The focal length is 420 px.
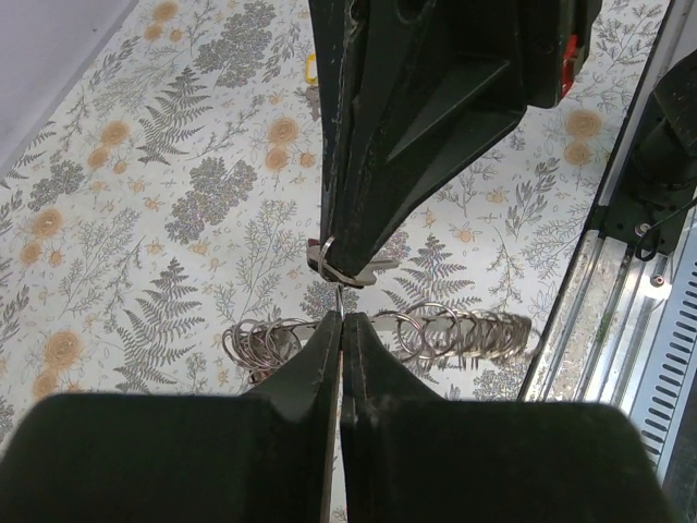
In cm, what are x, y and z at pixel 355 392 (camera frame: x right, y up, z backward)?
(0.1, -2.3, -7.8)

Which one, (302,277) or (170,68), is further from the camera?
(170,68)

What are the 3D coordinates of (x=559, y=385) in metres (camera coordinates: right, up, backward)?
(0.199, -0.113, -0.402)

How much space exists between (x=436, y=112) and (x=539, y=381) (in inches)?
14.15

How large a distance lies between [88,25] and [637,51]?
755 millimetres

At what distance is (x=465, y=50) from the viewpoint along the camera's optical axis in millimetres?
123

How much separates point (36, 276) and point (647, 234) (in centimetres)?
69.6

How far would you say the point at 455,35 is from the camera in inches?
4.69

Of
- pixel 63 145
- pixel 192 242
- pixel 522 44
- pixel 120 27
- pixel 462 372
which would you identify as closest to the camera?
pixel 522 44

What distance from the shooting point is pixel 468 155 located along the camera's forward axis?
5.40 inches

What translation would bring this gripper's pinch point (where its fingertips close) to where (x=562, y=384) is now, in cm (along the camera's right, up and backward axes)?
(20.6, -9.3, -25.3)

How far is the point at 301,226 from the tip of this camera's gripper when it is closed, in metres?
0.351

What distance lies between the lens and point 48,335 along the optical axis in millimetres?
490

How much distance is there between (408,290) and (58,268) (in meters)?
0.427

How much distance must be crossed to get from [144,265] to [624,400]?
1.733 ft

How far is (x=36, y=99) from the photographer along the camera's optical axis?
0.600 meters

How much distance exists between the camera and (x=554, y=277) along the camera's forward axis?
43.5 centimetres

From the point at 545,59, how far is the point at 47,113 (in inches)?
27.75

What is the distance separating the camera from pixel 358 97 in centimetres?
11.0

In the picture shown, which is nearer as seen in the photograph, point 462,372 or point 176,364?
point 462,372

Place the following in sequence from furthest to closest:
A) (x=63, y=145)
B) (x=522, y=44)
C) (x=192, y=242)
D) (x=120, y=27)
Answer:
(x=120, y=27)
(x=63, y=145)
(x=192, y=242)
(x=522, y=44)

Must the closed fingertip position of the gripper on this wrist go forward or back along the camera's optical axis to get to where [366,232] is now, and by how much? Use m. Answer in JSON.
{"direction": "back", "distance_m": 0.019}

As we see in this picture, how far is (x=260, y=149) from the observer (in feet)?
1.738

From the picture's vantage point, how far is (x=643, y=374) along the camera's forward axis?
0.395 m

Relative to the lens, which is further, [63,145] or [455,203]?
[63,145]

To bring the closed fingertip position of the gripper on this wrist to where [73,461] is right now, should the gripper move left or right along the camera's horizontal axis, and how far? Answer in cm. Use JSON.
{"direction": "left", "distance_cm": 1.6}

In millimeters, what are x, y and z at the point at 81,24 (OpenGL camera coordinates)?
(-398, 357, -617)
